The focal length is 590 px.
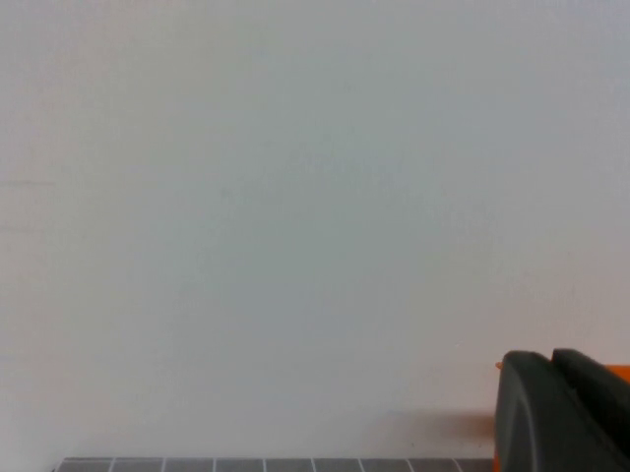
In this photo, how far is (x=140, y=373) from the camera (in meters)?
0.591

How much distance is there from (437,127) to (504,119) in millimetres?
66

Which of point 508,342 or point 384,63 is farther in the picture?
point 508,342

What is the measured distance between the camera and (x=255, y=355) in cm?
60.1

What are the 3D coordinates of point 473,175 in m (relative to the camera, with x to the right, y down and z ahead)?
(0.160, -0.068, 0.587)

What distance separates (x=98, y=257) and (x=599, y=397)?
53.1cm

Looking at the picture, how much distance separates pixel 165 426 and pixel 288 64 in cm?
37.6

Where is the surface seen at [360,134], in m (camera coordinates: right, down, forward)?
(0.047, -0.105, 0.567)

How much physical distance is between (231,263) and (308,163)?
0.122 metres

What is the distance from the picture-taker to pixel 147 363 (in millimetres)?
590

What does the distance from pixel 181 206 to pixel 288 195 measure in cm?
10.2

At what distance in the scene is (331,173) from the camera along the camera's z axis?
1.874ft

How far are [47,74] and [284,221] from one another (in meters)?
0.247

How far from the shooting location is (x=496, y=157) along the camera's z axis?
0.586m

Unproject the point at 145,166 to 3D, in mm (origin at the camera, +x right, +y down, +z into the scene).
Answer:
(-154, -72, 551)

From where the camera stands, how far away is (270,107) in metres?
0.552

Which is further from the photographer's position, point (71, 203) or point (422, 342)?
point (422, 342)

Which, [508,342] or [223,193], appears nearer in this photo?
[223,193]

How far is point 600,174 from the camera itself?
23.67 inches

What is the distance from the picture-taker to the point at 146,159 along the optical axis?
1.803 feet

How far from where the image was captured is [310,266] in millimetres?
589
